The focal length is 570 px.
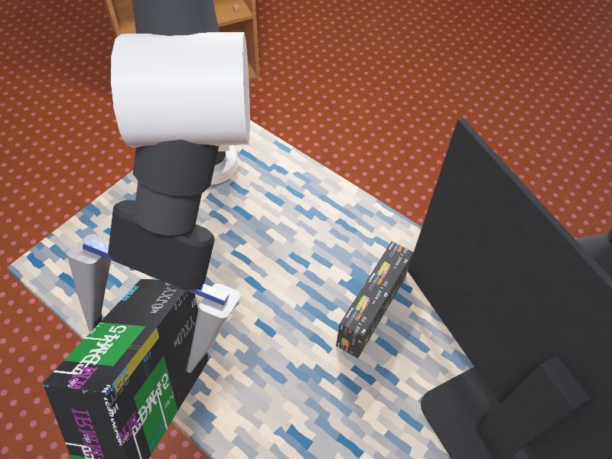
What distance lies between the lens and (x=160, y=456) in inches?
62.56

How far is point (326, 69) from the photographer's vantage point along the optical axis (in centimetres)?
251.5

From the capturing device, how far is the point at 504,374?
0.77 m

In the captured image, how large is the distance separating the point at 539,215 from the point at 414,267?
338 millimetres

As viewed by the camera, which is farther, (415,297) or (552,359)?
(415,297)

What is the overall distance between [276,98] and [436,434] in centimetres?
179.9

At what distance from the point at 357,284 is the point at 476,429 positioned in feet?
0.99

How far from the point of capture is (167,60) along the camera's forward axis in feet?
1.22

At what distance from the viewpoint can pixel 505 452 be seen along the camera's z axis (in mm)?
797

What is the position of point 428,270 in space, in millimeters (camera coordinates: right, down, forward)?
(186, 62, 862)

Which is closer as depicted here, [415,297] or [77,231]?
[415,297]

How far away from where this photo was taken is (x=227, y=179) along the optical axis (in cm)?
113.0

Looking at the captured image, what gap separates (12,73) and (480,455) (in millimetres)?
2448

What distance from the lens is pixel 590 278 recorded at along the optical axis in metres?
0.55

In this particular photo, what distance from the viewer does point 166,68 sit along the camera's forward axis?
0.37m

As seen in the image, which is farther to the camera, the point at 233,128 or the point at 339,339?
the point at 339,339

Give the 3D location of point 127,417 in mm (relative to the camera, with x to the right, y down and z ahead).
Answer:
(-152, 160, 485)
